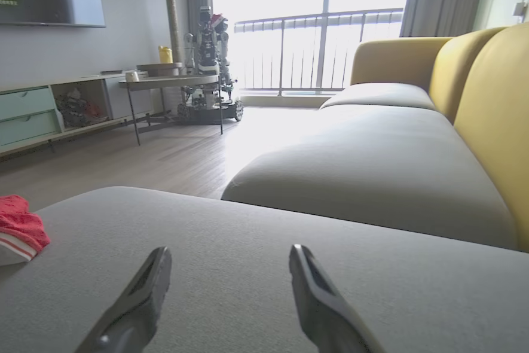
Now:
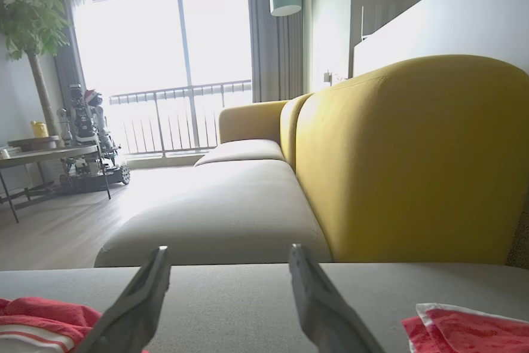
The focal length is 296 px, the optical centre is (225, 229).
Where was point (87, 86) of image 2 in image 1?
[214, 10]
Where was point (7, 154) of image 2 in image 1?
[137, 77]
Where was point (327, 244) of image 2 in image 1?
[515, 224]
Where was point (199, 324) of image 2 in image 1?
[386, 299]
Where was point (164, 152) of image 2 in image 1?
[280, 90]
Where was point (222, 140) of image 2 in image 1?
[353, 81]
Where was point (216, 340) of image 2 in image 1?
[416, 327]
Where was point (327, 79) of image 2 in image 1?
[520, 11]
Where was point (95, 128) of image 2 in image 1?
[218, 57]
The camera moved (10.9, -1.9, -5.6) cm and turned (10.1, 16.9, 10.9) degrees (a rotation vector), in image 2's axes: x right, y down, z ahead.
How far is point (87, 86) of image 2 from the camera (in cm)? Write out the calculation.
Match in image 1: (214, 10)
Lens distortion: small
With the camera's turn undone = (214, 10) rotated by (-10.1, -16.9, -10.9) degrees = (93, 83)
Disparity in x = 93 - 87 = 6 px, too small to triangulate
Depth by eye ~ 390.0 cm
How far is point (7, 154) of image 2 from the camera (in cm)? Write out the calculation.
Match in image 1: (137, 77)
Lens distortion: small
With the camera's turn undone = (137, 77) rotated by (-10.1, -16.9, -10.9) degrees = (14, 149)
Disparity in x = 14 - 7 = 7 px, too small to triangulate
Depth by eye ~ 218.7 cm
